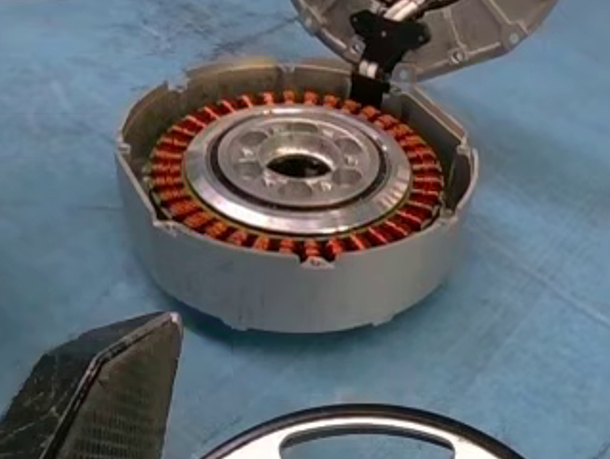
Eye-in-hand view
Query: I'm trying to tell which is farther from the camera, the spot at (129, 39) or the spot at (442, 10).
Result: spot at (129, 39)
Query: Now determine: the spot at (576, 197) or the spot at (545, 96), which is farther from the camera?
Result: spot at (545, 96)
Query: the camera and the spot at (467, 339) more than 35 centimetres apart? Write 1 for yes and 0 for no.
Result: 0
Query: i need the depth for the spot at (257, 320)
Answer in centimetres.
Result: 18.0
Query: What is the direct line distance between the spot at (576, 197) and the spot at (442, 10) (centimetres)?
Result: 7.5
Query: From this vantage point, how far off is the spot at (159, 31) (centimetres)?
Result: 32.1
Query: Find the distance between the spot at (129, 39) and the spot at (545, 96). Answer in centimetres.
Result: 16.9
